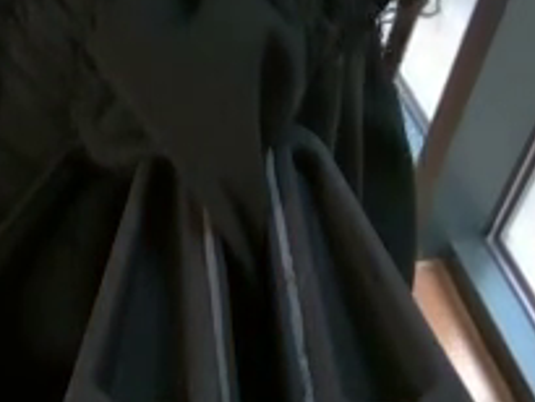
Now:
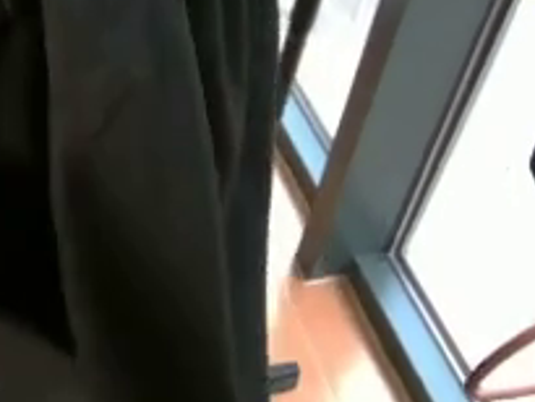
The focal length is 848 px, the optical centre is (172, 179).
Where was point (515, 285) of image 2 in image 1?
out of view
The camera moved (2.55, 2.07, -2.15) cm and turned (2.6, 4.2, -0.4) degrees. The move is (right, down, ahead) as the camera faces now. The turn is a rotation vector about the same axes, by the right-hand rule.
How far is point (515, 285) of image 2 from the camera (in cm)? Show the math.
In image 1: out of view, so can't triangulate
Depth ≈ 136.2 cm
